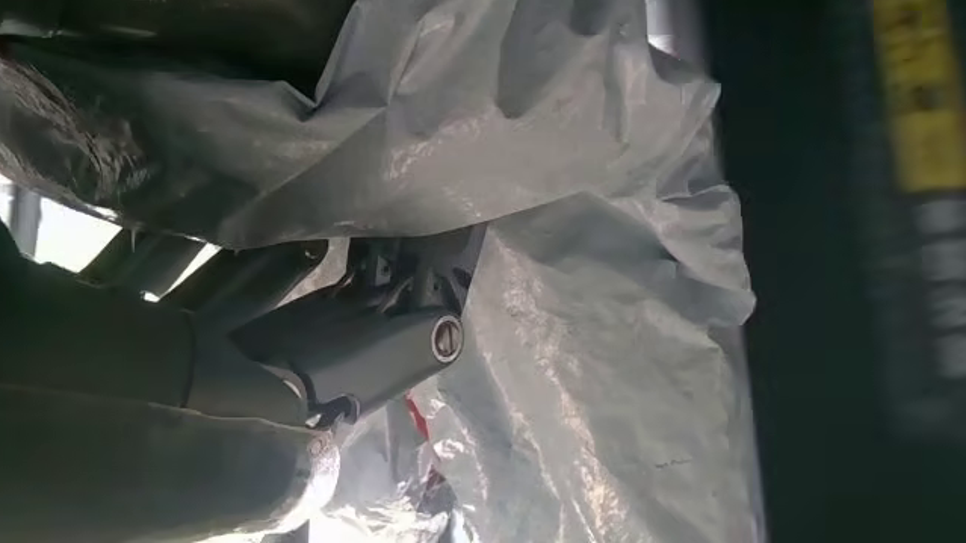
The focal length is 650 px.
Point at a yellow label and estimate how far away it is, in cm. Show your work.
Position in the image: (928, 123)
Edges: (881, 78), (957, 66)
Size in the image = √((957 − 881)² + (78 − 66)²) = 77 px
Actual size ≈ 2.4 cm
Depth = focal length × actual size ÷ size in the image = 650 × 2.4 ÷ 77 = 20.3 cm
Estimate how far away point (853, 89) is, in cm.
21.6
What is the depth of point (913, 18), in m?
0.22
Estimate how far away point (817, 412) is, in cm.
19.6
